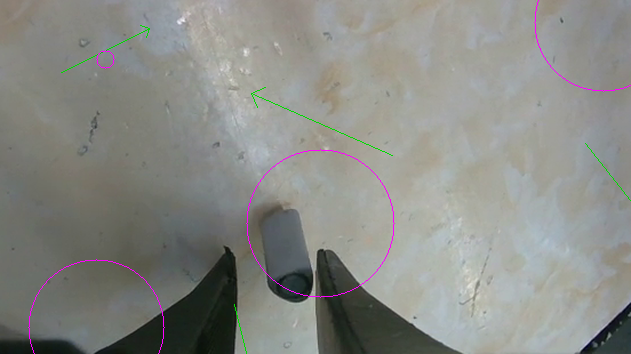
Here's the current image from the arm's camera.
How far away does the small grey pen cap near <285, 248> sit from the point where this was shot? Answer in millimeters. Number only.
142
